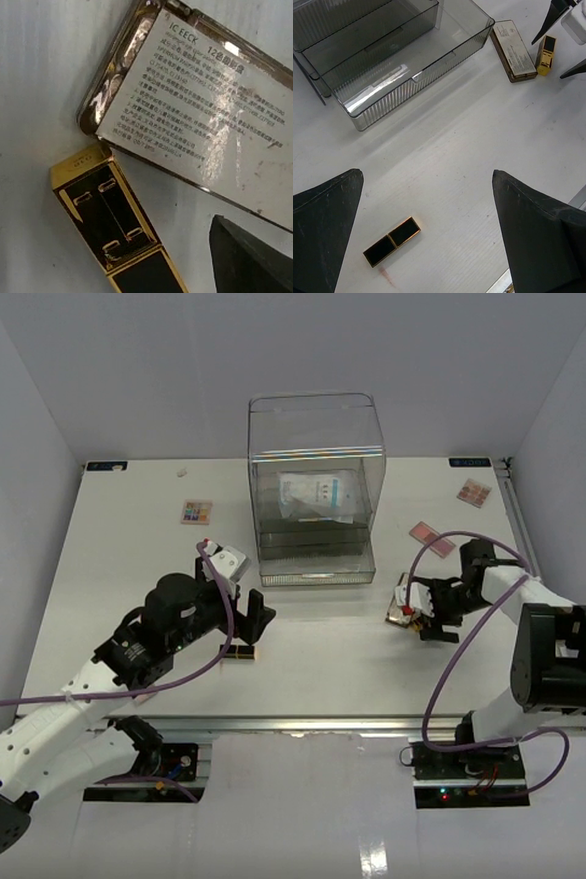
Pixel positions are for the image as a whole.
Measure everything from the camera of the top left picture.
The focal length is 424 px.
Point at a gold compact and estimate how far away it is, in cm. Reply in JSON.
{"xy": [246, 164], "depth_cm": 15.3}
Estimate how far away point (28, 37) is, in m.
0.135
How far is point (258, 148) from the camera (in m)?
0.152
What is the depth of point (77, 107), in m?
0.146
